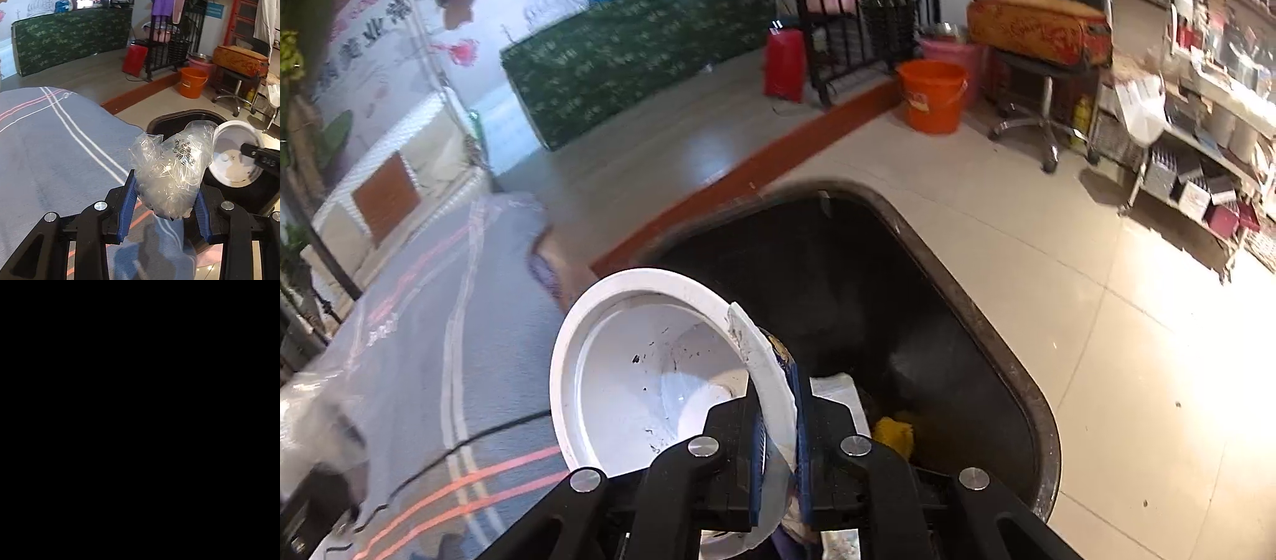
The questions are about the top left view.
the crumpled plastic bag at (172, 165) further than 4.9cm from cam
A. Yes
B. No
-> A.
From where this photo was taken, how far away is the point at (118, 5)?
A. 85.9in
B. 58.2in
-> A.
